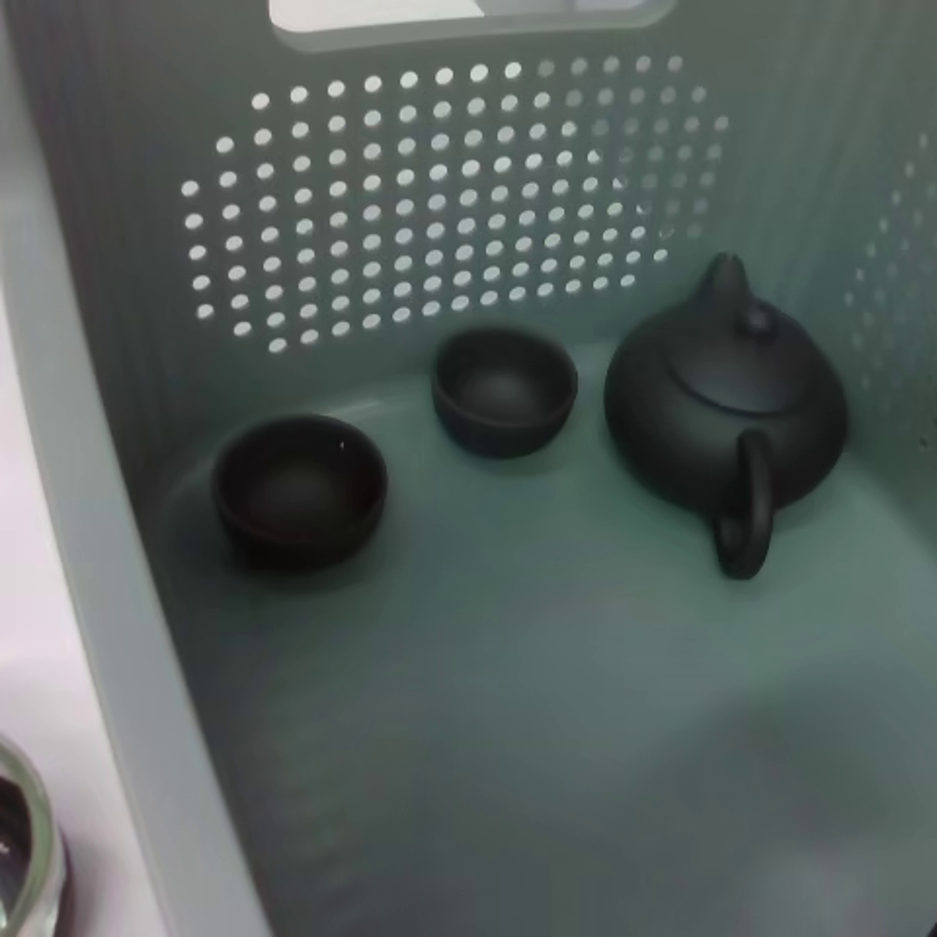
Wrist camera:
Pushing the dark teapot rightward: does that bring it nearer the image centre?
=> no
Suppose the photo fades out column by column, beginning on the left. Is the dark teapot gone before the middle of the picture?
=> no
